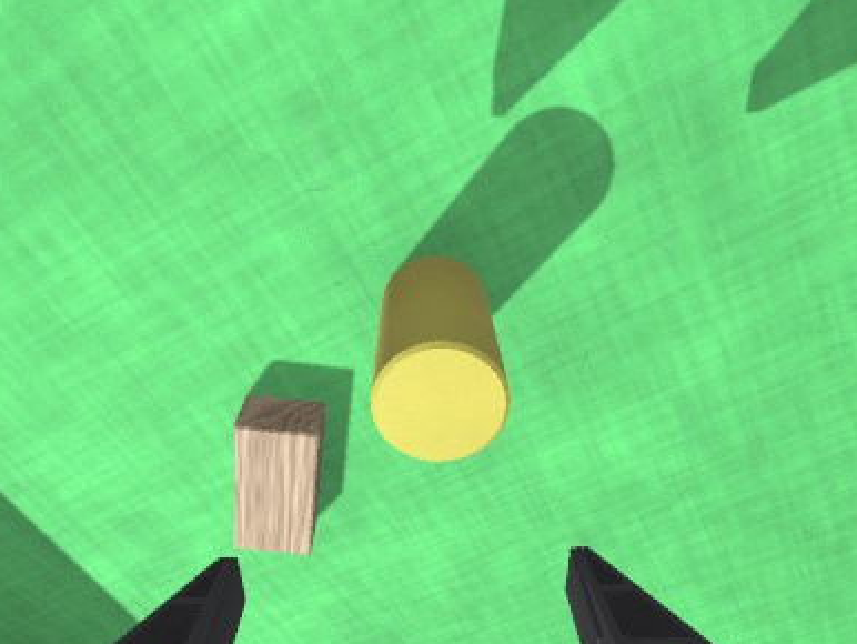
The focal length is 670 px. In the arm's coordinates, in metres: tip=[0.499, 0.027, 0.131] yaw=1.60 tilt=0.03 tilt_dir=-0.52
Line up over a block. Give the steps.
Block: at (276, 474)
Where the gripper would land: (407, 443)
Error right in the picture: about -0.050 m
Error up in the picture: about -0.044 m
Picture right, in the arm's axes = (cos(yaw), sin(yaw)) = (cos(1.60), sin(1.60)) = (-0.029, 1.000)
Picture up, in the arm's axes = (-sin(yaw), cos(yaw)) = (-1.000, -0.029)
Move = error right * picture right + error up * picture up = -0.050 * (-0.029, 1.000) + (-0.044) * (-1.000, -0.029) = (0.045, -0.049) m
Target = tip + move = (0.499, 0.027) + (0.045, -0.049) = (0.544, -0.022) m
Distance to move = sqrt(0.045^2 + (-0.049)^2) = 0.067 m
Lined up before the move (within 0.02 m)? 0.067 >= 0.02, so no
